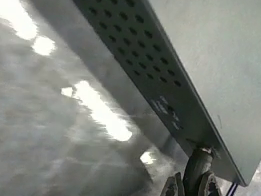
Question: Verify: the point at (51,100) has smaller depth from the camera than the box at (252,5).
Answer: yes

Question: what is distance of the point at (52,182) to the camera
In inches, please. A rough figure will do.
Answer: 4 in

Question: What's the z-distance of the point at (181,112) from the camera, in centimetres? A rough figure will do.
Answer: 13 cm

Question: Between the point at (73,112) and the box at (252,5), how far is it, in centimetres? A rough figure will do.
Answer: 7 cm

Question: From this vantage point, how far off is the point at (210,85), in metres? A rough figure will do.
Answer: 0.12 m

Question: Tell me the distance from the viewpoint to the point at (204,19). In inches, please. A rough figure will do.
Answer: 4 in

